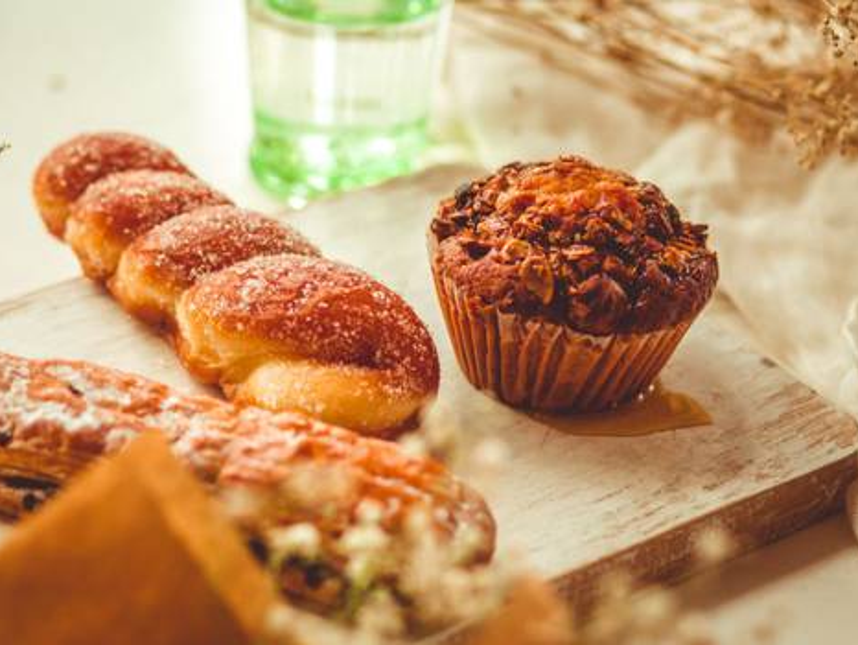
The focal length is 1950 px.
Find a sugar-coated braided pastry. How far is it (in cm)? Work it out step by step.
Pixel: (247, 297)
Endpoints: (41, 172), (424, 404)
Apparent span = √((424 - 41)² + (404 - 172)²) = 448 px
Physical span ≈ 12.4 cm
Depth = focal length · physical span / apparent span = 1950 · 12.4 / 448 = 54.0 cm
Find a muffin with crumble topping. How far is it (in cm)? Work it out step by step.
Pixel: (566, 282)
Endpoints: (433, 268), (709, 297)
Apparent span = √((709 - 433)² + (297 - 268)²) = 278 px
Physical span ≈ 7.6 cm
Depth = focal length · physical span / apparent span = 1950 · 7.6 / 278 = 53.3 cm
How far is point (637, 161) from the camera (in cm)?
69.2
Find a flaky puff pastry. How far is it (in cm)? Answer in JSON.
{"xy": [220, 446], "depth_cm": 48.1}
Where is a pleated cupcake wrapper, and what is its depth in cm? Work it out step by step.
Pixel: (551, 356)
Endpoints: (452, 338), (654, 376)
Apparent span = √((654 - 452)² + (376 - 338)²) = 206 px
Physical span ≈ 5.7 cm
Depth = focal length · physical span / apparent span = 1950 · 5.7 / 206 = 54.0 cm
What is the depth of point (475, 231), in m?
0.543
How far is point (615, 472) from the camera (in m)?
0.527
